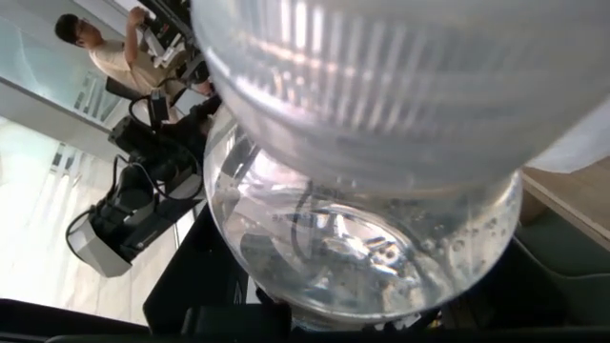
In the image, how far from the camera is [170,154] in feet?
1.63

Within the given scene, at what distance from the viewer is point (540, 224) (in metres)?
1.04

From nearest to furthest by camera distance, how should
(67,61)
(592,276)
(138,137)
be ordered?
(138,137) → (592,276) → (67,61)

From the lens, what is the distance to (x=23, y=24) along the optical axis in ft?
7.41

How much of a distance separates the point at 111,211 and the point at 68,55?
269.7cm

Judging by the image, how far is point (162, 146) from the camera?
49.5 centimetres

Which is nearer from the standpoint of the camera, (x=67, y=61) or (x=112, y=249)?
(x=112, y=249)

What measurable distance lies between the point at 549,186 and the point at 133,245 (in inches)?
26.58

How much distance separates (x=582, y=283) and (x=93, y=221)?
1263 millimetres

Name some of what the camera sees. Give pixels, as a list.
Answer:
- bottle (362,181)

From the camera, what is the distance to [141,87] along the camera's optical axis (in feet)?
7.38

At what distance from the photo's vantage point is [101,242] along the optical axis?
51.8 cm

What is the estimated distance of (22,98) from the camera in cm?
171.2

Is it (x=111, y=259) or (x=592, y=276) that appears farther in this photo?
(x=592, y=276)

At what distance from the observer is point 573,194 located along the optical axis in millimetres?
440

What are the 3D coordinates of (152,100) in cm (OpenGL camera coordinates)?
(-23.8, 11.2, -48.4)

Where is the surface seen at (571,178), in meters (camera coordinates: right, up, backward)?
(0.386, -0.009, -0.449)

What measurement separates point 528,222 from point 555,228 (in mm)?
82
